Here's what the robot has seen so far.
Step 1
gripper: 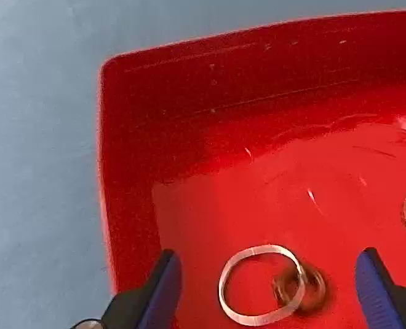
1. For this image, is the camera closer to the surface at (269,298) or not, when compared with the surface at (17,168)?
yes
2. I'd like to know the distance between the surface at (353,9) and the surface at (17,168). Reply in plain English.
I'd say 14.8 inches.
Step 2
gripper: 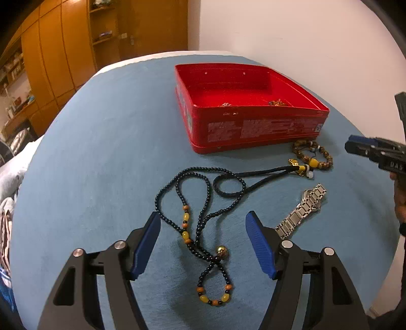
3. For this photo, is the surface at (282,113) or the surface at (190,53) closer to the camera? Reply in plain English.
Looks like the surface at (282,113).
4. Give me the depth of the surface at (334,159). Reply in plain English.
Depth: 8.3 inches.
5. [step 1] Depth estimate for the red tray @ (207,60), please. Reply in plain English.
Roughly 10.0 inches from the viewpoint.
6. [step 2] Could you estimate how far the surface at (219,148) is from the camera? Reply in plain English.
That's 8.1 inches.
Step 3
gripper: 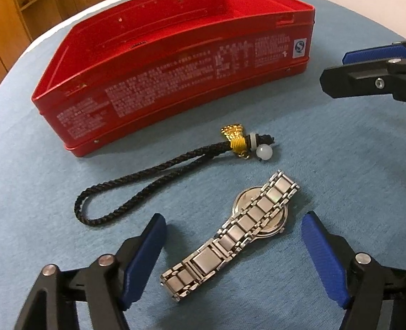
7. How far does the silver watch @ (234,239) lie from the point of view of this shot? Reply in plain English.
4.0 inches from the camera.
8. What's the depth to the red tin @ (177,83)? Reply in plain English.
The red tin @ (177,83) sits about 5.7 inches away.
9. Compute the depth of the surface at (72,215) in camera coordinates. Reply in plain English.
Somewhere near 5.2 inches.
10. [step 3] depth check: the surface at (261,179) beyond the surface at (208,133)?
no
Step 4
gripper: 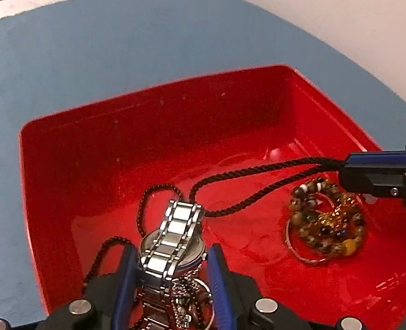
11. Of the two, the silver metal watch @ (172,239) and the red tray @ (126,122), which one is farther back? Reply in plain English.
The red tray is further away.
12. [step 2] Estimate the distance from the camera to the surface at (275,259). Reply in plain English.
It's about 2.5 inches away.
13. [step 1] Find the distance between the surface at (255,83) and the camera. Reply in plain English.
Maybe 10.8 inches.
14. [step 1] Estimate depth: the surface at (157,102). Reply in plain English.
Somewhere near 10.6 inches.
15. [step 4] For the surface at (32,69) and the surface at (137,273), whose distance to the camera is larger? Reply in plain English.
I think the surface at (32,69).
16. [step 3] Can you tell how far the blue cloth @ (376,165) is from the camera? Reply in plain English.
The depth is 4.4 inches.
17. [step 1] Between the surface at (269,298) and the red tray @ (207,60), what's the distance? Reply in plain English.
About 6.3 inches apart.
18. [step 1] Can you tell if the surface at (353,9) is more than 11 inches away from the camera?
yes
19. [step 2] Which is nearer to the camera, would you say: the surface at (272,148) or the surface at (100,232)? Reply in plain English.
The surface at (100,232) is in front.
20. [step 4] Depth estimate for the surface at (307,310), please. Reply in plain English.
Close to 6.9 inches.
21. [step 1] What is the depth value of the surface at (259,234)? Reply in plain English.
8.8 inches or so.
